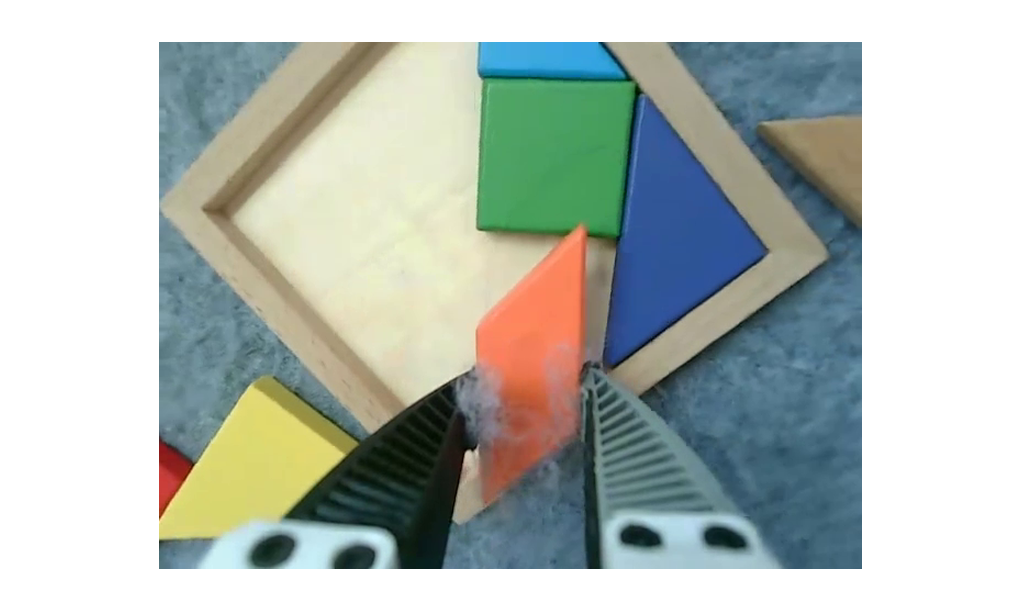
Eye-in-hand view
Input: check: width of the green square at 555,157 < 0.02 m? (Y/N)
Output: N
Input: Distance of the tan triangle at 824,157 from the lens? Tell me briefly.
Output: Its depth is about 0.106 m.
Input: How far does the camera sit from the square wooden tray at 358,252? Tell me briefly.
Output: Its depth is about 0.130 m.
